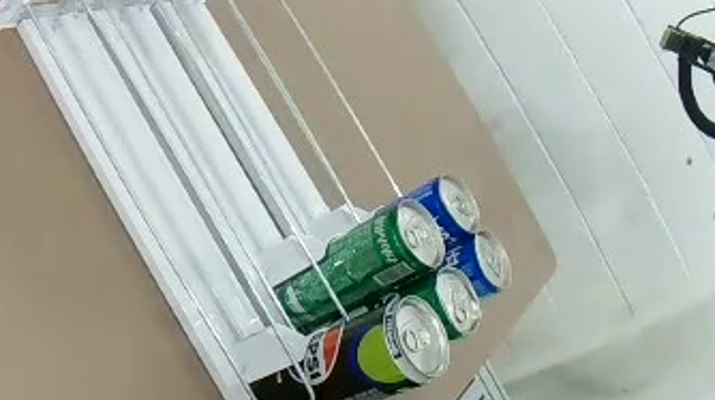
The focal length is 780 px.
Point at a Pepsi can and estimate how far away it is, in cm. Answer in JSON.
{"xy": [482, 259], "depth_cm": 57.8}
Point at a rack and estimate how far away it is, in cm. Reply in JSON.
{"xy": [217, 200], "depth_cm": 59.4}
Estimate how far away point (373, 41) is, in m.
0.928
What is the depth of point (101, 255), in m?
0.504
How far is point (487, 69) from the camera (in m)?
2.010
